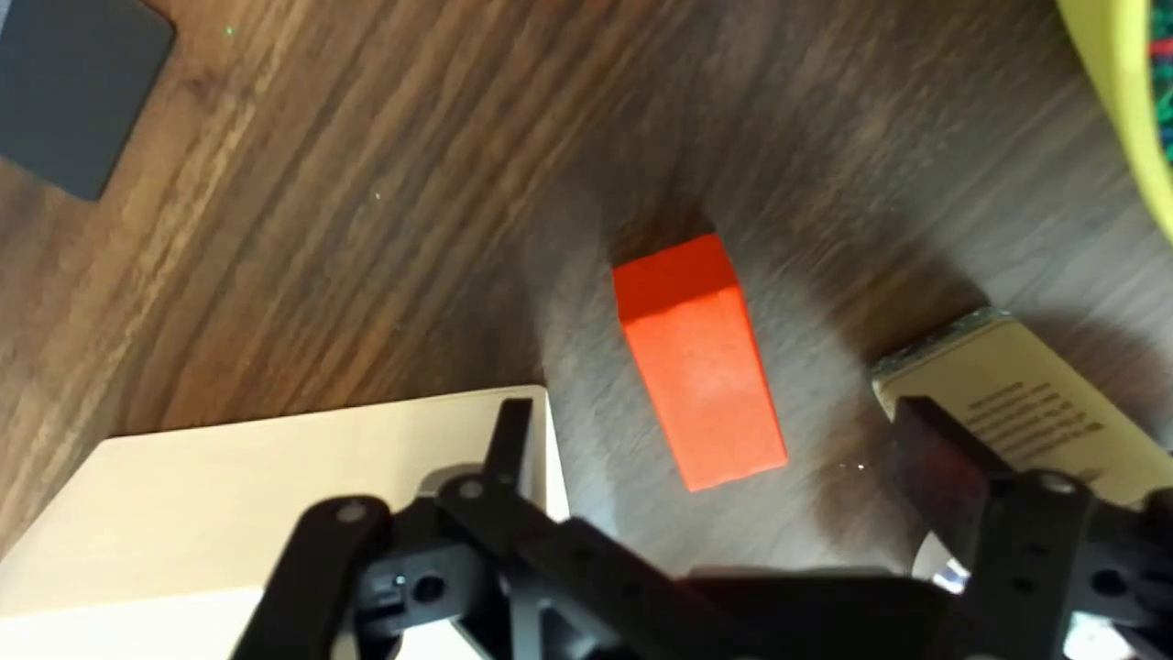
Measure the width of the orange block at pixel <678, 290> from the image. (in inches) 1.1 in
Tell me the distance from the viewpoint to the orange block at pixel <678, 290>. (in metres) 0.156 m
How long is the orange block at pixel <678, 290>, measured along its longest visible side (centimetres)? 6.4 cm
